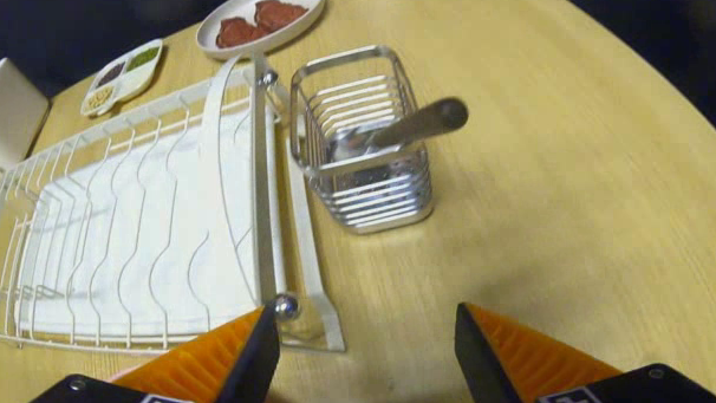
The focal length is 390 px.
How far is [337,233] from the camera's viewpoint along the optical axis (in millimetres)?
258

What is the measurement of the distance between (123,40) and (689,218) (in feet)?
3.00

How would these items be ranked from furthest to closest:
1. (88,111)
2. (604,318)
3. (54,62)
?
(54,62), (88,111), (604,318)

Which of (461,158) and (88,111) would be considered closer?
(461,158)

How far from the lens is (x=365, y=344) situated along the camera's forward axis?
0.705 ft

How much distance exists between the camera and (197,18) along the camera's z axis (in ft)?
2.02

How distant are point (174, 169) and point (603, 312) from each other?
361mm

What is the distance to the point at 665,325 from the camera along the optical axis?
163mm

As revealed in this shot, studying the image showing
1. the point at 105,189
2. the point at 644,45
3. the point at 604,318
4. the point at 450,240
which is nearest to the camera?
the point at 604,318

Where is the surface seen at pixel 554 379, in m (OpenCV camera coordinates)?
(0.051, 0.056, 0.083)

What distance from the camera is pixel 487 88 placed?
305mm

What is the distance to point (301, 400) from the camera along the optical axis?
0.20m

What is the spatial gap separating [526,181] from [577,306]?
0.335 ft

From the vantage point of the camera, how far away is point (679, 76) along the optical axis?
24.70 inches

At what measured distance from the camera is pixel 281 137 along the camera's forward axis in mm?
316

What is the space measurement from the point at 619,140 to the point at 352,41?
301 mm

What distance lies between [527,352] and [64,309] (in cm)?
38.7

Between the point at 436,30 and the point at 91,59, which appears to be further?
the point at 91,59

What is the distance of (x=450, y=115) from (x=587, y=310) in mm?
162

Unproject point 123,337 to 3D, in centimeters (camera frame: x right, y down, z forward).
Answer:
(-18.5, 13.1, 25.1)

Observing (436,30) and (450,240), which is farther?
(436,30)

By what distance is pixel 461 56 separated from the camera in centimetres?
33.8

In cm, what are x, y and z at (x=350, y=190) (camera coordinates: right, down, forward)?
(-0.4, -0.7, 21.2)
